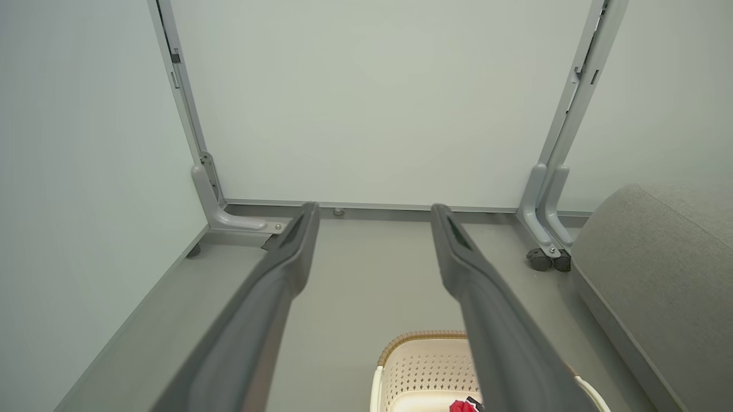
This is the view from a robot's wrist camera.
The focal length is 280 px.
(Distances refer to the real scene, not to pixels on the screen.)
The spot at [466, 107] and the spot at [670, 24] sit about 50cm from each other.
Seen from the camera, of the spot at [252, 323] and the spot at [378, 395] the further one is the spot at [378, 395].
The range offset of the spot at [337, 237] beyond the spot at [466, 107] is 14cm.
